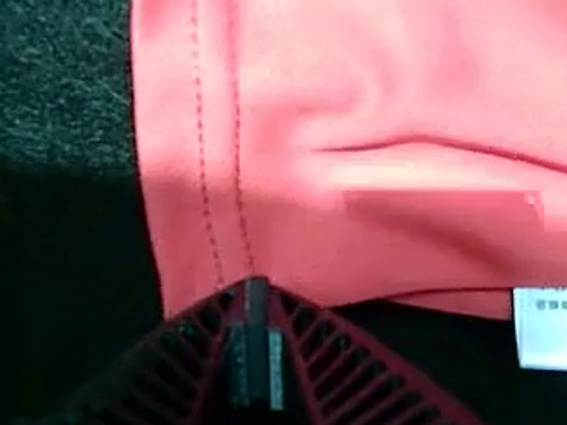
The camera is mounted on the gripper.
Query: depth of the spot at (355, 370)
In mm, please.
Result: 106 mm
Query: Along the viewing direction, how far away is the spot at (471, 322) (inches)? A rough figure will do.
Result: 6 in
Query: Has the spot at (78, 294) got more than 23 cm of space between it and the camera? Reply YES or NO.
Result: NO
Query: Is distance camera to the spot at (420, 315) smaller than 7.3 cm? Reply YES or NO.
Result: NO
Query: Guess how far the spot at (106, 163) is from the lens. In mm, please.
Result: 154 mm
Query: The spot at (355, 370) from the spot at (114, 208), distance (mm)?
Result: 70 mm
